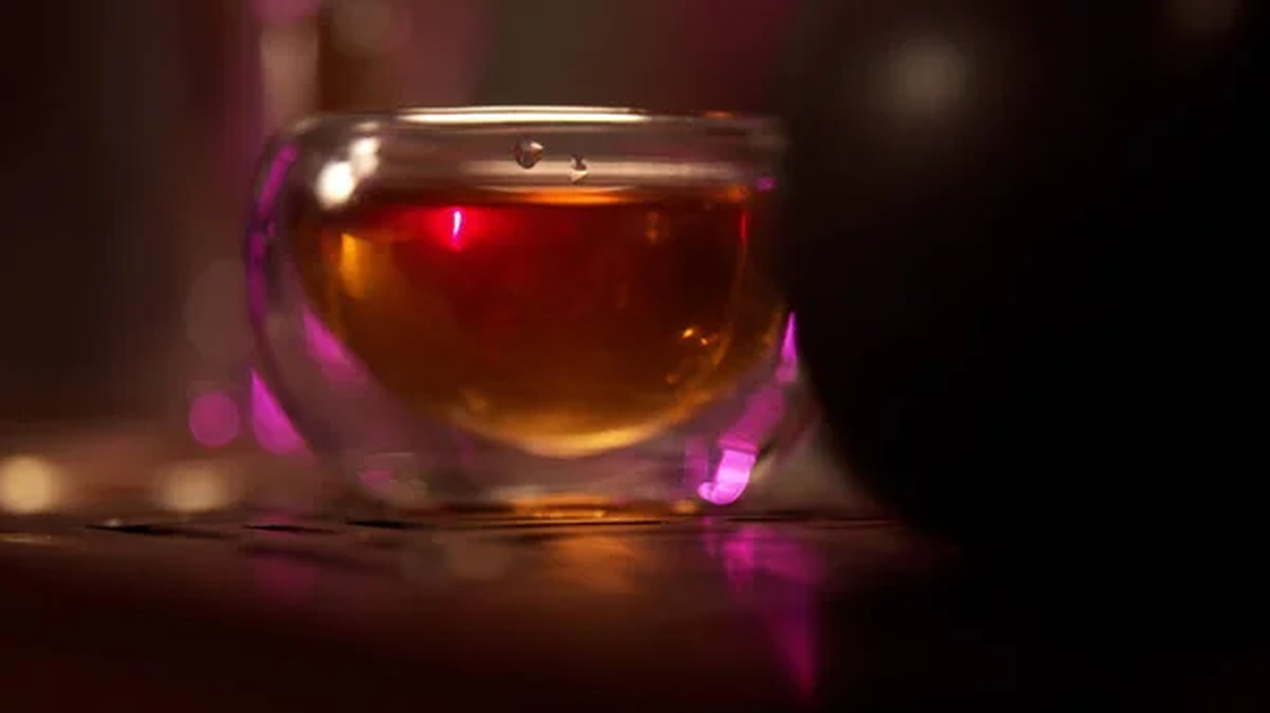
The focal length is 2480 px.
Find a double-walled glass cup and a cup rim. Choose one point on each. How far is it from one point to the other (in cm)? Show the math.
Double-walled glass cup: pixel (528, 303), depth ≈ 30.9 cm
Cup rim: pixel (553, 117), depth ≈ 31.2 cm
Offset in the image plane ≈ 2.4 cm
Depth offset = 31.2 − 30.9 = 0.3 cm
Distance = √(offset in the image plane² + depth offset²) = √(2.4² + 0.3²) = 2.4 cm
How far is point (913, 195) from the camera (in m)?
0.257
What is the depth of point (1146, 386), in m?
0.247
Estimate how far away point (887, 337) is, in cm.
26.0
